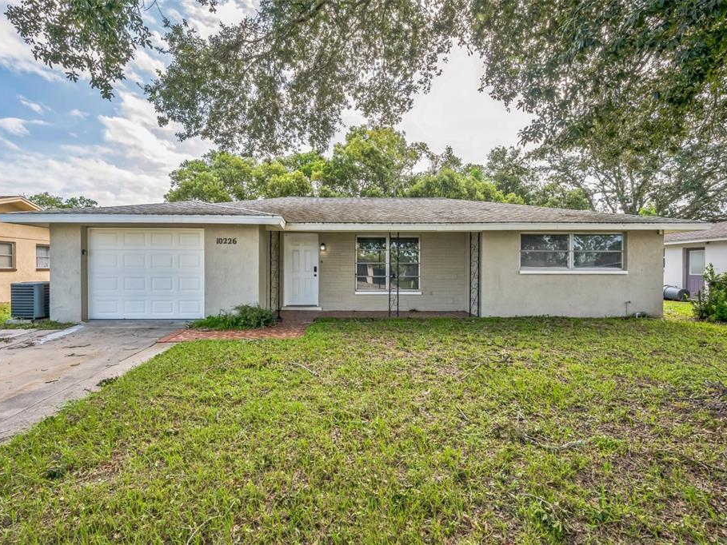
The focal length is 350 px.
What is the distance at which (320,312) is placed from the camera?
952 centimetres

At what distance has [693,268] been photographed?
1439 centimetres

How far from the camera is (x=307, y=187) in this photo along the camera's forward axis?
888 inches

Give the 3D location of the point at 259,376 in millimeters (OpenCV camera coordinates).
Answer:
(-1299, 1305, 4308)

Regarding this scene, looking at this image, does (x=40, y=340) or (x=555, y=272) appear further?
(x=555, y=272)

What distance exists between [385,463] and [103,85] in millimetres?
5802

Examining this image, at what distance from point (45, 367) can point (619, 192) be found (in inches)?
1247

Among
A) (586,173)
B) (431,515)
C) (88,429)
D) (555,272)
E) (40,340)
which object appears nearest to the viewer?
(431,515)

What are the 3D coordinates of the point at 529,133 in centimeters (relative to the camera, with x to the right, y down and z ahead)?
(227, -190, 475)

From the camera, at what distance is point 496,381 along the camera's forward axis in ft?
13.7

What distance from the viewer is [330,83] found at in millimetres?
6502

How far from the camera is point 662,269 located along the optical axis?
8.58 metres

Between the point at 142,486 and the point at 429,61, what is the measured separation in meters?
7.33

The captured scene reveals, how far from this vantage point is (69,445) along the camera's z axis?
2.76 m

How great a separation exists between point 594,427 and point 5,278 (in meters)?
16.4

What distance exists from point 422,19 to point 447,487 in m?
6.86

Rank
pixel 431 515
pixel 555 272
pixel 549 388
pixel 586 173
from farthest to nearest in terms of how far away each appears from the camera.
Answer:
pixel 586 173, pixel 555 272, pixel 549 388, pixel 431 515

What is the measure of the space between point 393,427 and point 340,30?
628 cm

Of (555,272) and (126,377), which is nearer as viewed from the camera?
(126,377)

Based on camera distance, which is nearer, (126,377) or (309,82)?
(126,377)

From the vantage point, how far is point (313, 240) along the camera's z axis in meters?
10.00

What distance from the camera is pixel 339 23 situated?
5828 mm

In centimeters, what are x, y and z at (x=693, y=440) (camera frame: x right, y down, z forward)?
(275, 141, 291)
